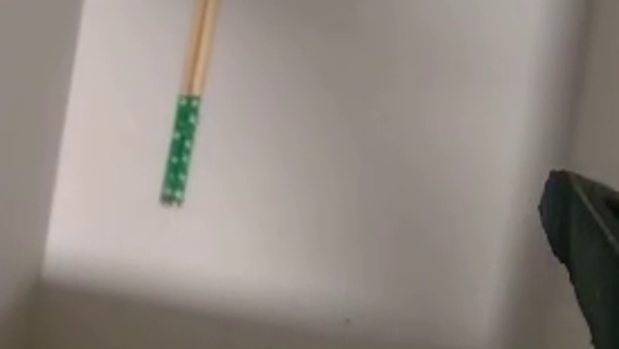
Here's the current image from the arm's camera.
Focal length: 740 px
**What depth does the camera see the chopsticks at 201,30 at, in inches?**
Around 19.0 inches.

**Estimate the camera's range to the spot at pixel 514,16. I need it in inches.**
Roughly 19.1 inches from the viewpoint.

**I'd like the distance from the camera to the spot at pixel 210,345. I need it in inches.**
Looks like 18.5 inches.

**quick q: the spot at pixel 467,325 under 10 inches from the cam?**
No.

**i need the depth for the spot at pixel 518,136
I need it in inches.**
Roughly 18.8 inches.

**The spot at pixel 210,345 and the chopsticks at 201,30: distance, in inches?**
Approximately 8.1 inches.

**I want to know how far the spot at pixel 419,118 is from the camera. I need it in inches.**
Roughly 18.9 inches from the viewpoint.

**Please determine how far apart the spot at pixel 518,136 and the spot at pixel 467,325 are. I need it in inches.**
My estimate is 4.8 inches.

